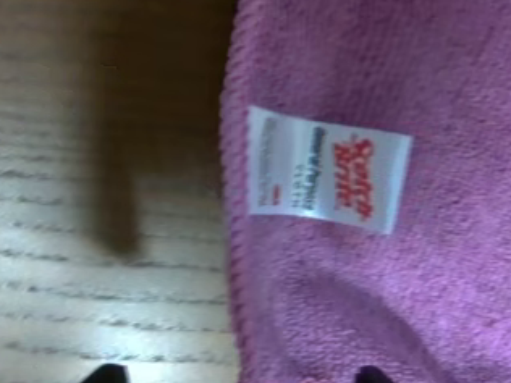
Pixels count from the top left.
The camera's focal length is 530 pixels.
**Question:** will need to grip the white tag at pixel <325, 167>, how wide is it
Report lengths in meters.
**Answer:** 0.020 m

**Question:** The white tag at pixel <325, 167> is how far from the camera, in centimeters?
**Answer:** 10.9 cm

